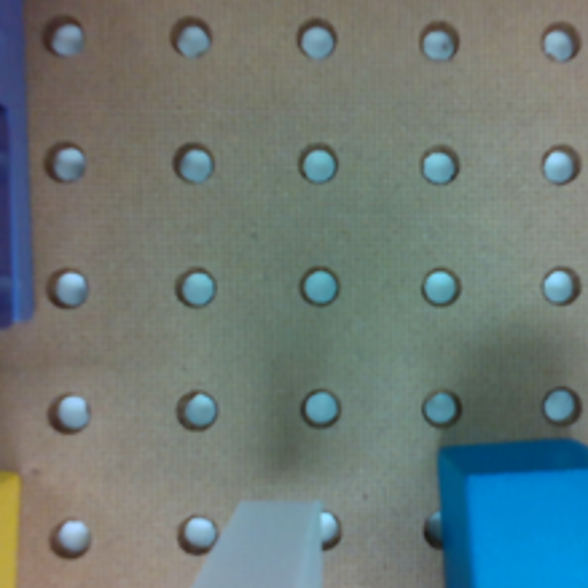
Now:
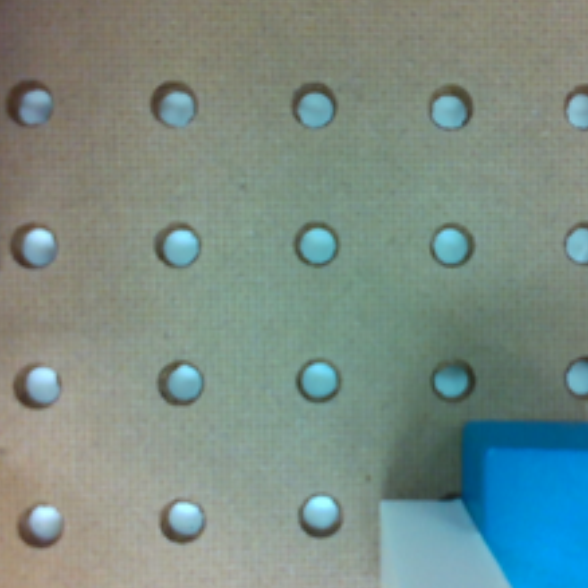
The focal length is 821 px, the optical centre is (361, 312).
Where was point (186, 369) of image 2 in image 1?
[202, 398]
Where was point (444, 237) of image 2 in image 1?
[434, 280]
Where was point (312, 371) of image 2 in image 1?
[315, 400]
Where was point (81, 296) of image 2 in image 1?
[109, 333]
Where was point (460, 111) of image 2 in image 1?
[448, 168]
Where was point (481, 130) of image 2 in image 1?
[467, 185]
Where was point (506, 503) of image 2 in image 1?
[486, 520]
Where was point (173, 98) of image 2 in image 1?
[192, 156]
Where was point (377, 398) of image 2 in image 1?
[373, 425]
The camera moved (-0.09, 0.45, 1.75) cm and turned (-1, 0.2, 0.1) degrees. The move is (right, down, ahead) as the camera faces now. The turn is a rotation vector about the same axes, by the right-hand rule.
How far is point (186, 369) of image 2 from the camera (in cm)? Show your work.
In image 1: (202, 398)
Lens distortion: small
With the camera's turn undone = (202, 398) rotated by (1, -0.2, -0.1) degrees = (199, 384)
Shift in y = 384 - 369 = 15 px
Pixels from centre = 384 - 312 = 72 px
Depth = (focal length × move down - pixels from centre × move ahead) / shift = (821 × 0.45 - 72 × 1.75) / 15 = (369.45 - 126) / 15 = 243.45 / 15 = 16.2 cm
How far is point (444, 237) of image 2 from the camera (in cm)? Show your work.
In image 1: (434, 280)
Lens distortion: small
With the camera's turn undone = (434, 280) rotated by (1, -0.2, -0.1) degrees = (431, 266)
Shift in y = 266 - 237 = 29 px
Pixels from centre = 266 - 312 = -46 px
Depth = (focal length × move down - pixels from centre × move ahead) / shift = (821 × 0.45 - (-46) × 1.75) / 29 = (369.45 - (-80.5)) / 29 = 449.95 / 29 = 15.5 cm
